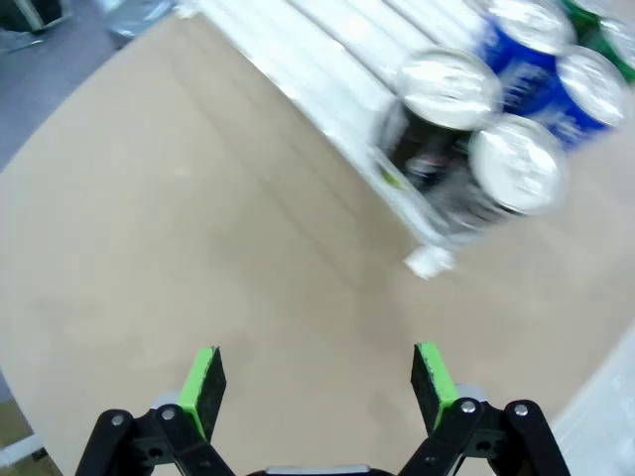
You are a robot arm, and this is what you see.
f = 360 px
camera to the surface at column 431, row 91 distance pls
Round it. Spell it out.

sixteen centimetres

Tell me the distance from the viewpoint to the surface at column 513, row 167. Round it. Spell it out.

sixteen centimetres

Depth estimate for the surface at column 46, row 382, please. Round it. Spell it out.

twenty-seven centimetres

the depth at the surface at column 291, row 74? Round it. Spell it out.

twenty-nine centimetres

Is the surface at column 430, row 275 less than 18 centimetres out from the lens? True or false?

false

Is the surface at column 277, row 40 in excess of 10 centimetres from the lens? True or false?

true

